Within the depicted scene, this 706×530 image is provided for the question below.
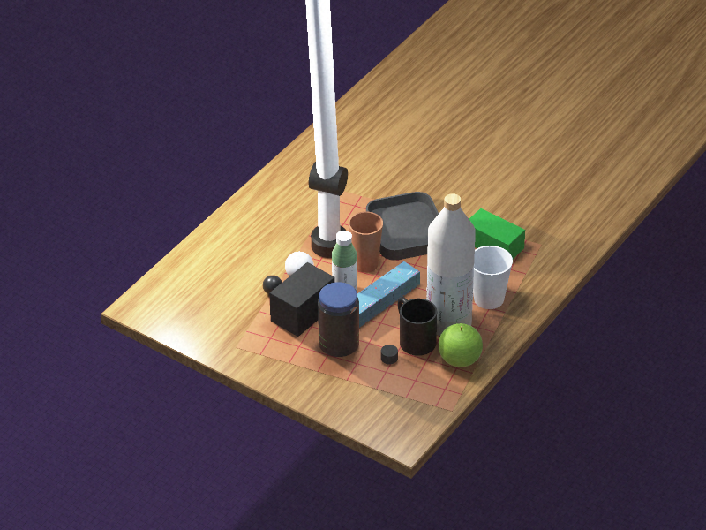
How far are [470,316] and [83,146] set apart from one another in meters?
2.031

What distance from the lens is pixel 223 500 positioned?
518.3cm

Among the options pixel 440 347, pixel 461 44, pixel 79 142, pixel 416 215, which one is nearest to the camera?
pixel 440 347

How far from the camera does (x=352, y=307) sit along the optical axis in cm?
426.0

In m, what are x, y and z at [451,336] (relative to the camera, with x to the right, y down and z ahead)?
(0.184, 0.133, 4.270)

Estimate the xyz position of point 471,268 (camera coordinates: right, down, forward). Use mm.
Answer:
(223, 7, 4283)

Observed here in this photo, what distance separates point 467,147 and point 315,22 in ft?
2.485

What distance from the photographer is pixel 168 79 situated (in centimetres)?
633.3

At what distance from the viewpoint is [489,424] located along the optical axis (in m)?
5.352

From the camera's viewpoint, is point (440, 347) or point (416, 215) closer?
point (440, 347)

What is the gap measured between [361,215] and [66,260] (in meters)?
1.505

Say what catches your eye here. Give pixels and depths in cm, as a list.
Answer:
- bottle [344, 259]: 437.6 cm
- block [497, 232]: 451.5 cm

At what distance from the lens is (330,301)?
425.5 cm

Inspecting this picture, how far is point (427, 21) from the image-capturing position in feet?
16.802

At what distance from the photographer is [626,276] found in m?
5.724

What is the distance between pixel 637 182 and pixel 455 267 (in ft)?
2.061

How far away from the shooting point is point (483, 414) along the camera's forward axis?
5375 mm
